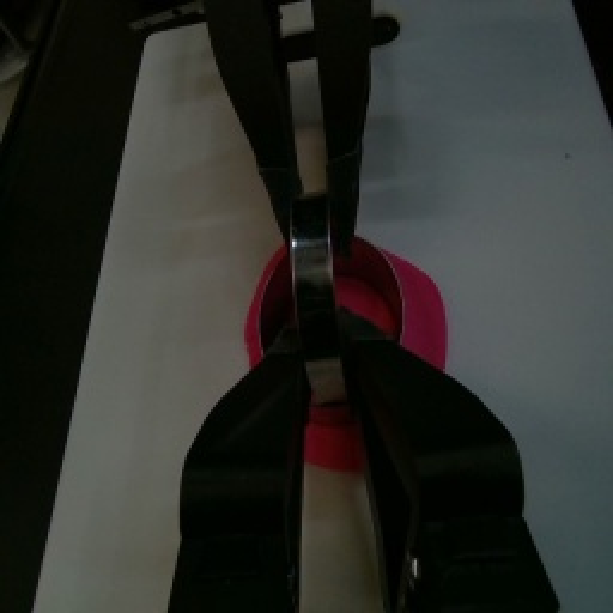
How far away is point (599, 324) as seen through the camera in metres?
0.15

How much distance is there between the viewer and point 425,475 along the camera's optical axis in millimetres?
71

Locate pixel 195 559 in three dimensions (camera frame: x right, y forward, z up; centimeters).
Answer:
(-2.0, 6.8, -3.5)

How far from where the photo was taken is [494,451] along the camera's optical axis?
72 mm

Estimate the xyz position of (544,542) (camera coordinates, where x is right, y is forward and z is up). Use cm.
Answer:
(8.6, 13.2, -6.3)

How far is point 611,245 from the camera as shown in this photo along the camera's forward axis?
0.16 m

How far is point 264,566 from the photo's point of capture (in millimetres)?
67

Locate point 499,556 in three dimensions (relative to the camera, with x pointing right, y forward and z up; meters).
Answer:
(0.035, 0.066, -0.033)

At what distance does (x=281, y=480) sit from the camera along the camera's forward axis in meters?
0.07

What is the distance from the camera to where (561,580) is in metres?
0.13

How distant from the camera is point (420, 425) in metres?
0.08

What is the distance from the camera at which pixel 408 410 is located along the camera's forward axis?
0.280ft
